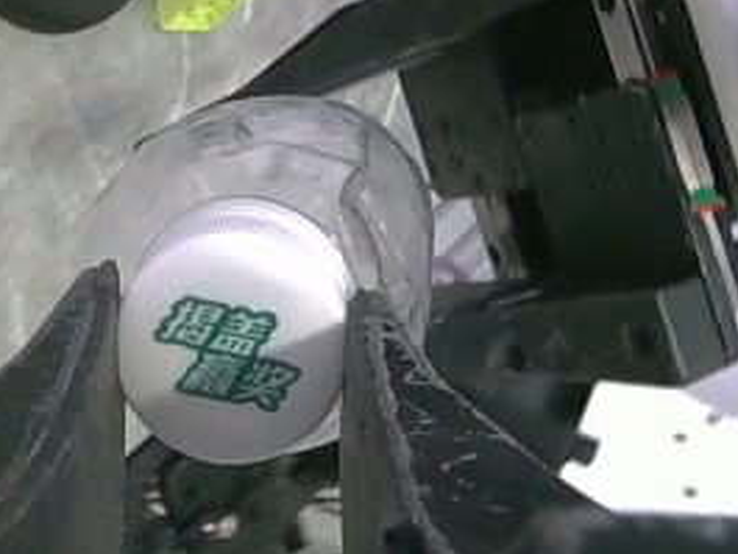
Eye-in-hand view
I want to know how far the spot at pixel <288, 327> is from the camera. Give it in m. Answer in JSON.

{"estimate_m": 0.134}

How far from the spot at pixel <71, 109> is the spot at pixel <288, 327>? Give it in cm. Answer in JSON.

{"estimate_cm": 31.8}

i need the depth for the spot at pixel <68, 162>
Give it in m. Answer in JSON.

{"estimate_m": 0.425}

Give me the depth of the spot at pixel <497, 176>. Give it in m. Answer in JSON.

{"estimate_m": 0.271}

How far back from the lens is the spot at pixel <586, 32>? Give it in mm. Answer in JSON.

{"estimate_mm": 240}

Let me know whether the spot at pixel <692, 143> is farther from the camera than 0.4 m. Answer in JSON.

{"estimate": false}

